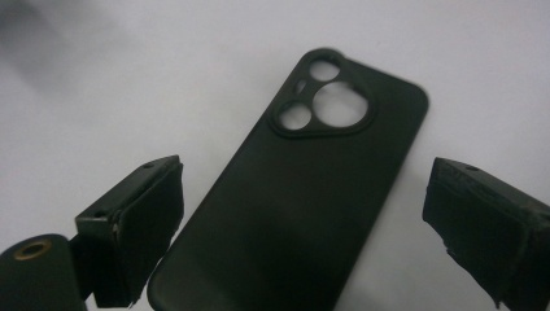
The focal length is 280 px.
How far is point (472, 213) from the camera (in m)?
0.072
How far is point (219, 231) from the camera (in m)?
0.135
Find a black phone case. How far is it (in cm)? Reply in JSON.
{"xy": [262, 254], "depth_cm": 12.8}
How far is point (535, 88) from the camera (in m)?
0.155
